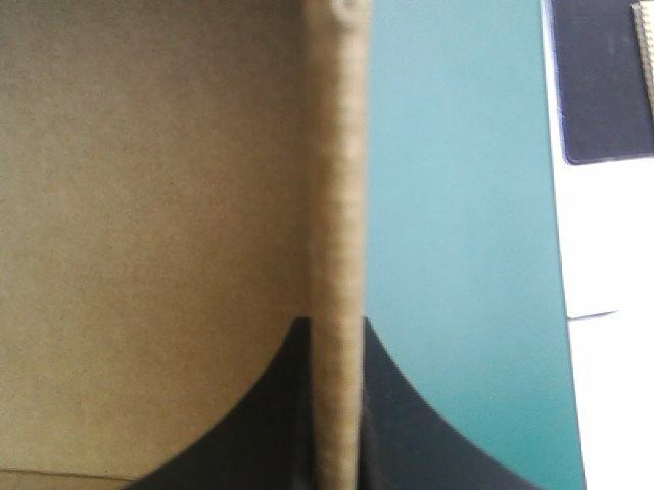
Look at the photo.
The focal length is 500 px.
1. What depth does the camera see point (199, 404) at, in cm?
17.1
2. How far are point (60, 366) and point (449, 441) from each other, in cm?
14.3
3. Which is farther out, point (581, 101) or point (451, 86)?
point (581, 101)
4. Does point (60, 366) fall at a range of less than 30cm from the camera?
Yes
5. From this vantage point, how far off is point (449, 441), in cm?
7.2
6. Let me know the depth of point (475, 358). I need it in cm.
26.8
